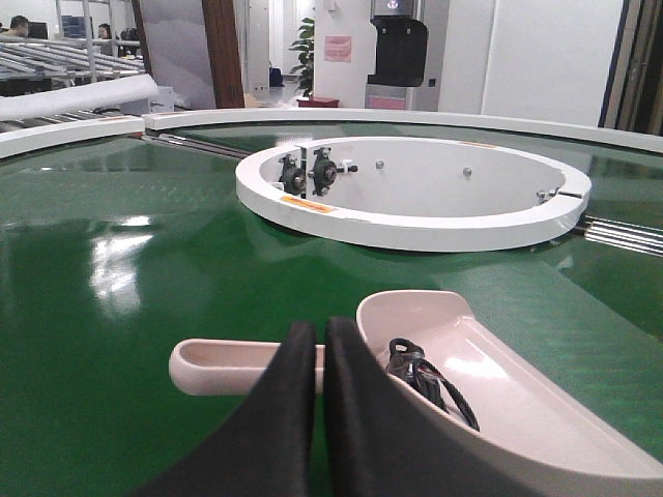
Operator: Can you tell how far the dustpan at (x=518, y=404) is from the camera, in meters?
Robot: About 0.37 m.
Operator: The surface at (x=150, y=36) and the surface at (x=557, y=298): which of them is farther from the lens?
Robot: The surface at (x=150, y=36).
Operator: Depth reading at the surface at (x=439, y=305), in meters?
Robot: About 0.46 m.
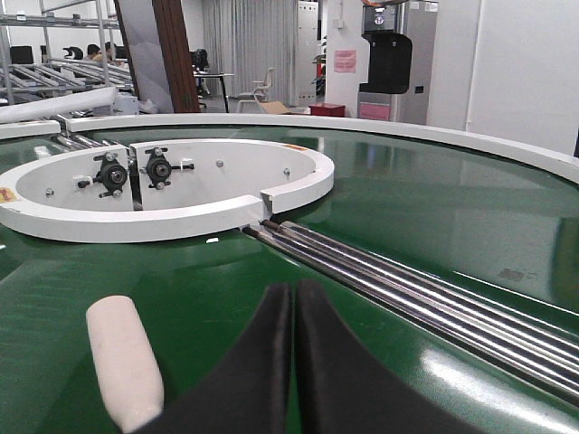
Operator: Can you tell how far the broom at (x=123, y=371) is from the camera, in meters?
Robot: About 0.31 m.
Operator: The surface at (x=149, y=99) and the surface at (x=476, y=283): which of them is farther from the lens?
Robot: The surface at (x=149, y=99).
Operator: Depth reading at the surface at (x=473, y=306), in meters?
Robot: About 0.49 m.
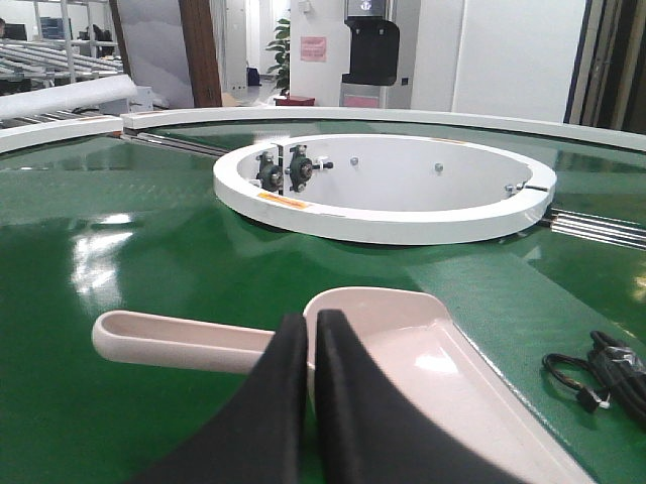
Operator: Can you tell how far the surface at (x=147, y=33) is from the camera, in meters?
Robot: About 2.08 m.
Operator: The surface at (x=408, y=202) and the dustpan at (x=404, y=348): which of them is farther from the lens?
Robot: The surface at (x=408, y=202).
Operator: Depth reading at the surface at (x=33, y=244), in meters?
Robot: About 0.61 m.
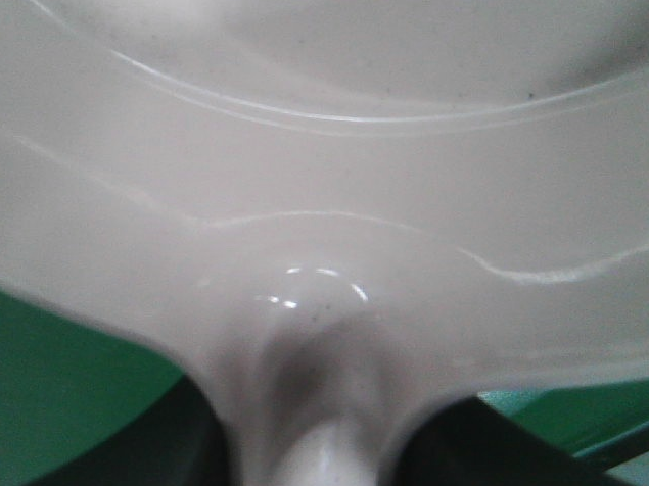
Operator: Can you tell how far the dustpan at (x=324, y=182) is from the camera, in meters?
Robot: About 0.11 m.
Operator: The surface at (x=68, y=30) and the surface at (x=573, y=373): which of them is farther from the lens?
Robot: The surface at (x=573, y=373).
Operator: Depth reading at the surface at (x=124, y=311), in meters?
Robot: About 0.12 m.
